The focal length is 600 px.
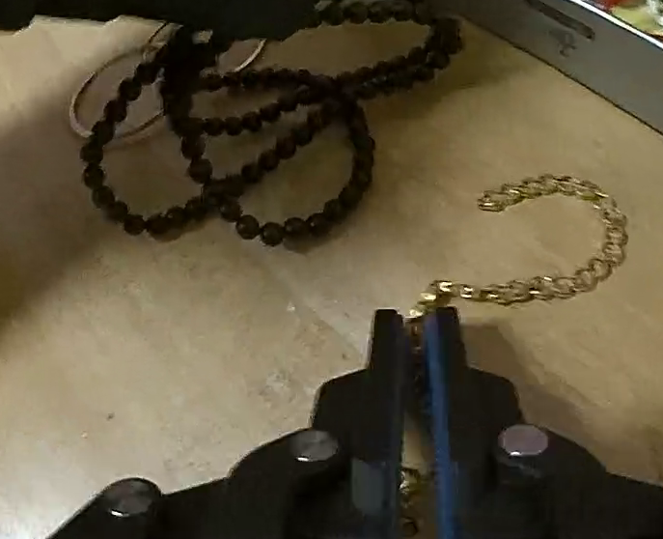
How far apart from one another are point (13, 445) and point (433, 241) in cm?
11.9

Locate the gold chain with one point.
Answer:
(614, 238)

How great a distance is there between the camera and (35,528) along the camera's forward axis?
12.0 centimetres

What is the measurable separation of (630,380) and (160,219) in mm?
124

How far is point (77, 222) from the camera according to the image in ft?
0.531

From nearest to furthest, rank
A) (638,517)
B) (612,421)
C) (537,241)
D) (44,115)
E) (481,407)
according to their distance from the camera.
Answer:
(638,517)
(481,407)
(612,421)
(537,241)
(44,115)

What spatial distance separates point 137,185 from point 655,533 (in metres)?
0.152

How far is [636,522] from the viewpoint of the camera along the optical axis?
67mm

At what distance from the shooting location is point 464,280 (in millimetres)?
137

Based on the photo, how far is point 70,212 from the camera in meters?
0.164

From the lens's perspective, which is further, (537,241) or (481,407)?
(537,241)

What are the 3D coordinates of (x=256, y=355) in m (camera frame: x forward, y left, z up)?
(0.135, 0.017, -0.020)

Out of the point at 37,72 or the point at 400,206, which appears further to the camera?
the point at 37,72

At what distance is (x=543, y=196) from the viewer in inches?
5.70

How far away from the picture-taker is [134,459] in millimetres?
127

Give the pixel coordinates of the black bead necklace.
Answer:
[267, 123]

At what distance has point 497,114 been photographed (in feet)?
0.525

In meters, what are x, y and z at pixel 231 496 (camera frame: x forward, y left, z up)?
(0.073, 0.014, -0.030)

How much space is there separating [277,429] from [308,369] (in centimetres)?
1.5
